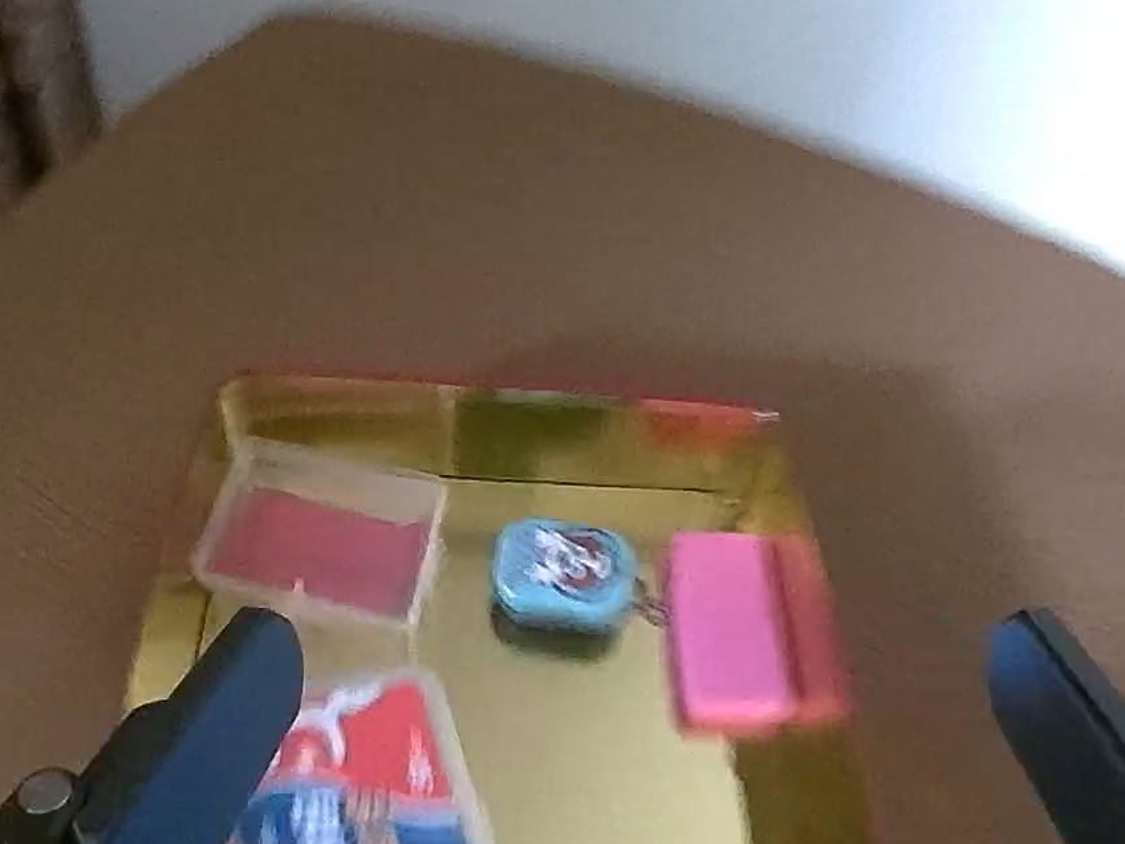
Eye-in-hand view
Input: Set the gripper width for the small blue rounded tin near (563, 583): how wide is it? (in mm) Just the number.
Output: 45
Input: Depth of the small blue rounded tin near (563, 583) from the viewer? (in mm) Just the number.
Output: 250
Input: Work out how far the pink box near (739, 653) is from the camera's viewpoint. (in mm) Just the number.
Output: 243
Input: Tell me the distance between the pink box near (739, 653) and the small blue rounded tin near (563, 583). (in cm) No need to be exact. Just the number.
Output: 6
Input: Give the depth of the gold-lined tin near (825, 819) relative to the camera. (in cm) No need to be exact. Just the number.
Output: 22
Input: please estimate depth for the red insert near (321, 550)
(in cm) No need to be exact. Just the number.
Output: 24
